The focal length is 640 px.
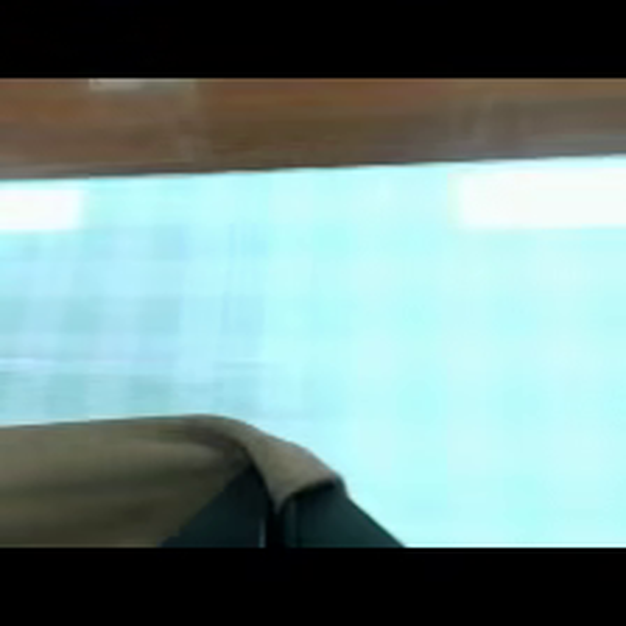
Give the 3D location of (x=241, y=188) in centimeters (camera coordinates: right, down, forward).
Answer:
(-3.1, -16.5, 66.1)

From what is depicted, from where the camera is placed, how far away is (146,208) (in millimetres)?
671

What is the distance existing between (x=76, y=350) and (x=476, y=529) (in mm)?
395

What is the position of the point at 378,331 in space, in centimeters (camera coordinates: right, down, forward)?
(9.7, -1.5, 58.0)

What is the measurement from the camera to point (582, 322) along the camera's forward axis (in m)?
0.553

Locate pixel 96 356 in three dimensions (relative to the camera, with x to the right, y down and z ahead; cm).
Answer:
(-16.9, 0.8, 61.7)

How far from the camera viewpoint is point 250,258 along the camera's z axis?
63.1 centimetres

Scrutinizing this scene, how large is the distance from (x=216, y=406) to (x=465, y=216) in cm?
29.5

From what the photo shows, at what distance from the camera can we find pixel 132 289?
0.638 metres

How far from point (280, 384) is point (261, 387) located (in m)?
0.018

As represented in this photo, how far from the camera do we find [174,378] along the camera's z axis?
0.597 m

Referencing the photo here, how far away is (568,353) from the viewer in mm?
544

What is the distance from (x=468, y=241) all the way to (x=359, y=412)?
0.193 metres

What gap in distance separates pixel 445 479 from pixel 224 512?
1.335ft

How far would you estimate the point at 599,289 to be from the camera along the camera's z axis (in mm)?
561

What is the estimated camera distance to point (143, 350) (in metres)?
0.612

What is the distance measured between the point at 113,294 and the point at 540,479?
0.424m

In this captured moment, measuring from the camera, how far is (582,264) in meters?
0.572
